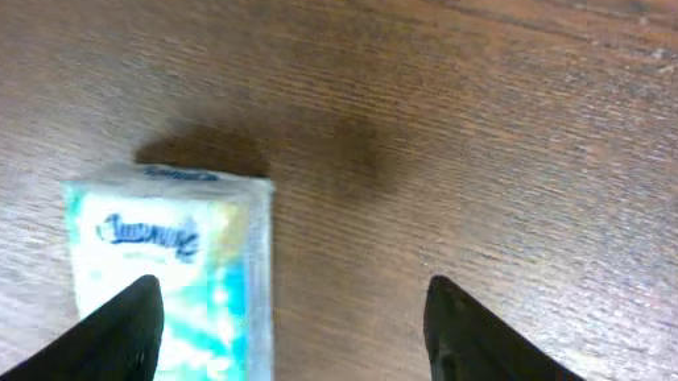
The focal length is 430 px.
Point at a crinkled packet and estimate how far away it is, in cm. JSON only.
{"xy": [166, 222], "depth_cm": 10.7}
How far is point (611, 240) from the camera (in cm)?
10.6
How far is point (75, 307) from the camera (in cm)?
15.7
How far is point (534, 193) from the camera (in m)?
0.108
